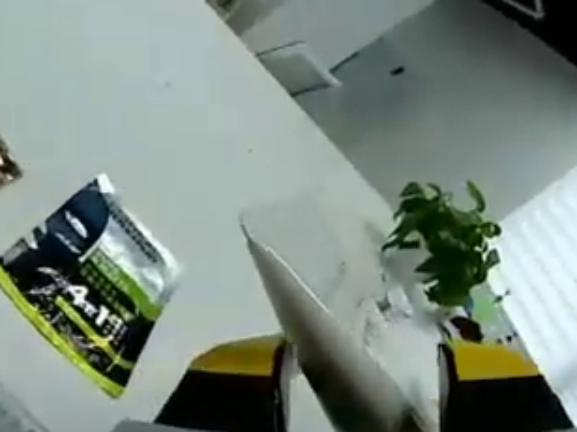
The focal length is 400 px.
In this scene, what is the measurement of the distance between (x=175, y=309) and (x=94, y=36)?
352mm

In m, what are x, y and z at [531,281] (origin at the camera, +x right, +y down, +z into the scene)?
(1.497, 0.462, 2.141)

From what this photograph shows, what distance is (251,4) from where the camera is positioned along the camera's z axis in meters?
2.871

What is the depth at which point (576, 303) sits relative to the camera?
191.2cm

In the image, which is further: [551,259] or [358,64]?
[358,64]

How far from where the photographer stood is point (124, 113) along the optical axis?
0.425 metres

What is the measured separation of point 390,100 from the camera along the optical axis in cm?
333.4

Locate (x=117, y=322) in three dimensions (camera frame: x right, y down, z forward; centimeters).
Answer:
(-13.0, 8.1, 27.0)

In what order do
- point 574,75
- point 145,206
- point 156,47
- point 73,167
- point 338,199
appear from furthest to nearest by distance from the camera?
point 574,75 > point 338,199 > point 156,47 > point 145,206 > point 73,167

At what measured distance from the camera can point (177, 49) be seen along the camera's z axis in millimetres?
651

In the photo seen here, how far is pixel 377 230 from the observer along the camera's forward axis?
125.7 centimetres

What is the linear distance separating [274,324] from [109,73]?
360mm

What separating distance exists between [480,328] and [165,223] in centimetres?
161.8

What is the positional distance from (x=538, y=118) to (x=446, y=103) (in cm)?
79.5

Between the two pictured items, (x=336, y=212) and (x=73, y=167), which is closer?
(x=73, y=167)

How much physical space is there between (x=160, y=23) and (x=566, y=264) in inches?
98.95

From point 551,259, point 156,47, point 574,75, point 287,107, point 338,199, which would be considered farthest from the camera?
point 574,75

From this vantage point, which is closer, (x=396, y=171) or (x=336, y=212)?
(x=336, y=212)

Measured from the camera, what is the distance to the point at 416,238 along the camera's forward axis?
106.7 centimetres

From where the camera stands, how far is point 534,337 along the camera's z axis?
2.001 meters

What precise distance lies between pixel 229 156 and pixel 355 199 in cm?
67.8

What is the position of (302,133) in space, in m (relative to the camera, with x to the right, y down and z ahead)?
(0.038, -0.237, 1.128)

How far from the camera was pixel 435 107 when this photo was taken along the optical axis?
303.7 centimetres
